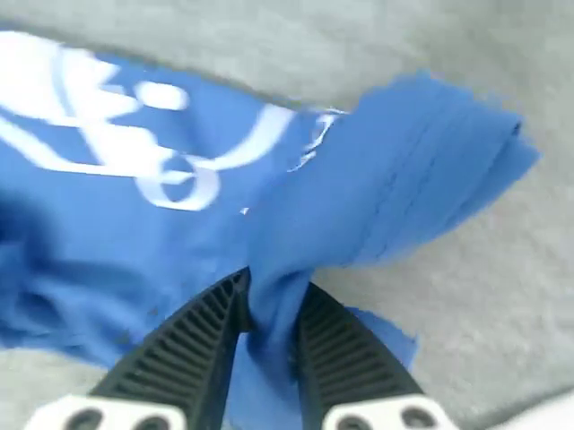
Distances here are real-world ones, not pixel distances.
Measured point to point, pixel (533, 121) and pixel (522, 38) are 3.6 cm apart.
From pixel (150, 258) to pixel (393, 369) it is 11.2 cm.
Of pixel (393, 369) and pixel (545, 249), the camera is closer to pixel (393, 369).
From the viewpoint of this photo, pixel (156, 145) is 15.5 cm away.
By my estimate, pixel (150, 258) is 16.5 cm from the camera.
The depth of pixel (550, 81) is 17.8 cm.
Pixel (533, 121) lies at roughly 18.2 cm from the camera.
